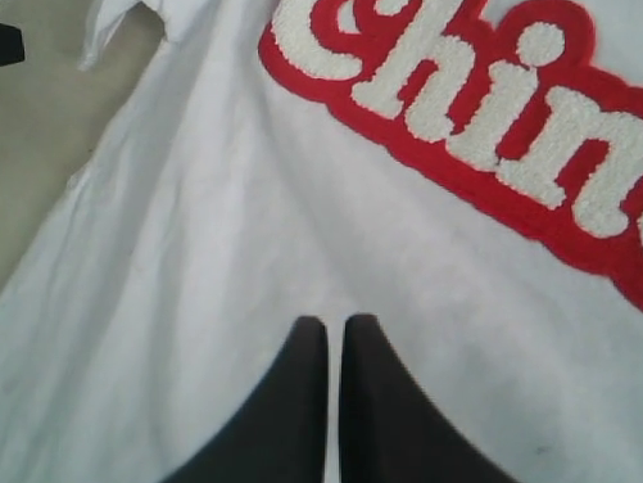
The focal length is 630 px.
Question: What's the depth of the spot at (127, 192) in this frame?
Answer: 32.3 cm.

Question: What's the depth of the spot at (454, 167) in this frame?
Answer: 24.9 cm.

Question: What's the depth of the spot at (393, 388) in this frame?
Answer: 9.1 cm.

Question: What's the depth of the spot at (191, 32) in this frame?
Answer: 32.7 cm.

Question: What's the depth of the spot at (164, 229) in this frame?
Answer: 30.3 cm.

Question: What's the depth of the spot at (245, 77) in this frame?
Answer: 30.3 cm.

